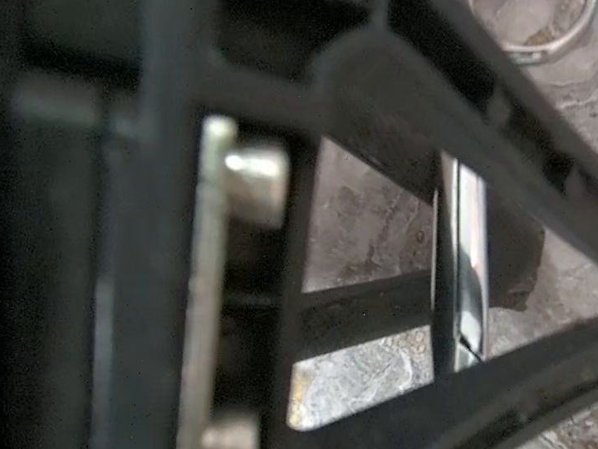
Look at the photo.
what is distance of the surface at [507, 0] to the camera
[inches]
5.6 in

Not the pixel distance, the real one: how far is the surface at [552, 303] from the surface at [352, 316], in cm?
5.0 cm

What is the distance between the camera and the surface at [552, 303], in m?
0.122 m

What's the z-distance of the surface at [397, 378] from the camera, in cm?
13.8 cm

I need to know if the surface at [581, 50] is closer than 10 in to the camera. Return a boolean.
True

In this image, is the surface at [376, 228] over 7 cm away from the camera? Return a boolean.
True

